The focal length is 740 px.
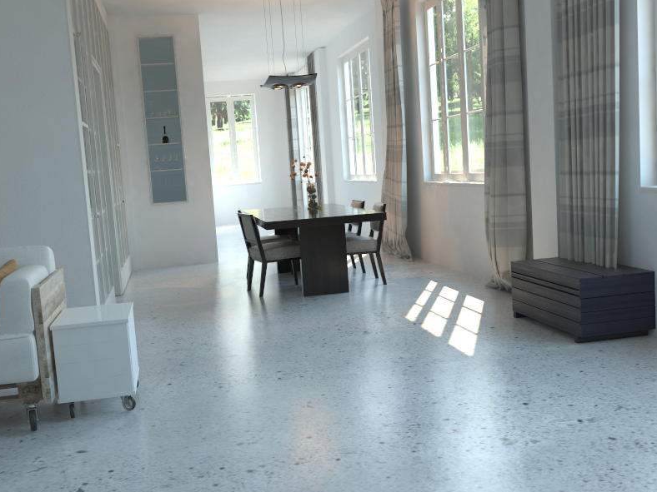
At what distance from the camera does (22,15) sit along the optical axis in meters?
4.84

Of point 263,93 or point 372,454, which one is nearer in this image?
point 372,454

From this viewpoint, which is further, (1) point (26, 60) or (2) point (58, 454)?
(1) point (26, 60)

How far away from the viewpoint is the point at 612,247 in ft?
15.9

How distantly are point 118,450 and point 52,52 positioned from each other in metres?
2.92

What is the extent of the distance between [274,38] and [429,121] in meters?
4.24

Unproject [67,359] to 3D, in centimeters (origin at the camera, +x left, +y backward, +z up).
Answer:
(130, -364, -56)

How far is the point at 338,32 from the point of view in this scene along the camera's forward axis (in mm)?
11597

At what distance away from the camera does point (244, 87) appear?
1675 cm

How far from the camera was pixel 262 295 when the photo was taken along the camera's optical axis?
22.7 ft

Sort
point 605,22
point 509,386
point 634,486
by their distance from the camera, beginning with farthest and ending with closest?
point 605,22, point 509,386, point 634,486

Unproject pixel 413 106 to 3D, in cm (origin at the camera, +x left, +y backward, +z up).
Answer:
(-98, -865, 162)

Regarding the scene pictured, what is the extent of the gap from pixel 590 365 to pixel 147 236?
6.75 meters

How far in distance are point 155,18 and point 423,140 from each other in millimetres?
3820

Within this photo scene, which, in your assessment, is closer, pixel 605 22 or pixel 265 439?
pixel 265 439

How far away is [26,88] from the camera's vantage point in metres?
4.89

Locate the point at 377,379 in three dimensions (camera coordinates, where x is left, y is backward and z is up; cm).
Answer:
(-27, -407, -73)

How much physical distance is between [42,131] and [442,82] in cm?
447

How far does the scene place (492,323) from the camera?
5.25 m

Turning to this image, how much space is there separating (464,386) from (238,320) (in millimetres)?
2483

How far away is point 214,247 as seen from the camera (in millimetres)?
9813

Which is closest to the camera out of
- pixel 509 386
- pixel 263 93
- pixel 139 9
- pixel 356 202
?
pixel 509 386

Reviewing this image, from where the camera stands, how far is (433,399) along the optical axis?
12.1ft
